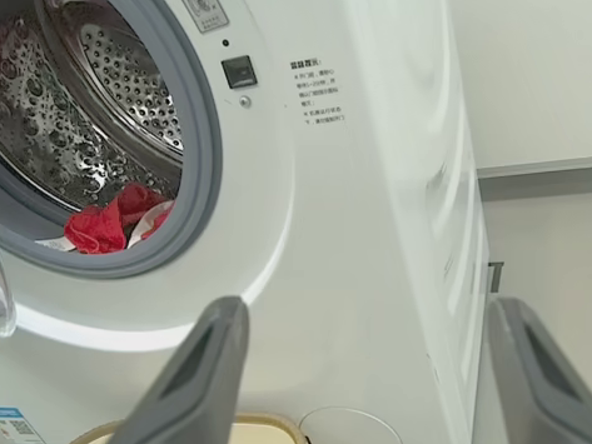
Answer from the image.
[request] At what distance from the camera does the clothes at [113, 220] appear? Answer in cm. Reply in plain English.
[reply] The camera sees the clothes at [113, 220] at a depth of 63.2 centimeters.
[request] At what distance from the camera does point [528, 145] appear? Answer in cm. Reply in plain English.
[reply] The camera sees point [528, 145] at a depth of 102.9 centimeters.
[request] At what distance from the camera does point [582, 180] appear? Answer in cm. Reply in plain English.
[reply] The camera sees point [582, 180] at a depth of 111.1 centimeters.
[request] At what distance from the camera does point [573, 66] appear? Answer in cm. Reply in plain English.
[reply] The camera sees point [573, 66] at a depth of 94.6 centimeters.
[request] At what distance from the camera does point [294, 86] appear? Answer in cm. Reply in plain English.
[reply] The camera sees point [294, 86] at a depth of 43.4 centimeters.
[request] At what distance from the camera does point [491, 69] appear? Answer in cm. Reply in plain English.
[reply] The camera sees point [491, 69] at a depth of 98.8 centimeters.
